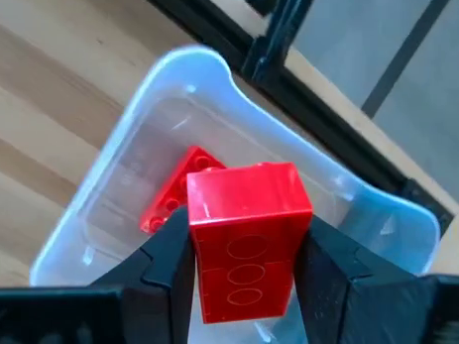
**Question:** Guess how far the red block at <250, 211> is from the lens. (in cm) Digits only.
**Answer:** 8.1

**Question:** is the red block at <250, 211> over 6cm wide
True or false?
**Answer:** False.

